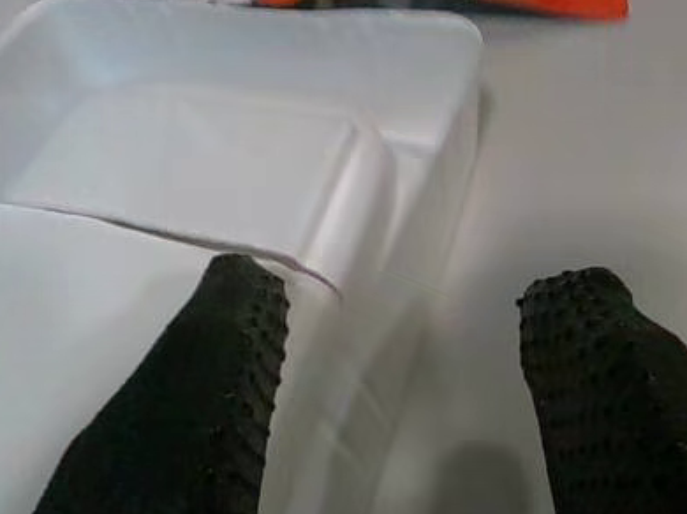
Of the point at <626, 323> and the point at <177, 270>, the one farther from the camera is the point at <177, 270>.
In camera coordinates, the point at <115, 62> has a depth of 157 mm.
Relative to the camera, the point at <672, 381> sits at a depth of 70 mm.
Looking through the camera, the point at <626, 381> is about 73 mm away.
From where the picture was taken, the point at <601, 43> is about 159 mm away.
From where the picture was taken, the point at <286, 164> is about 127 mm away.
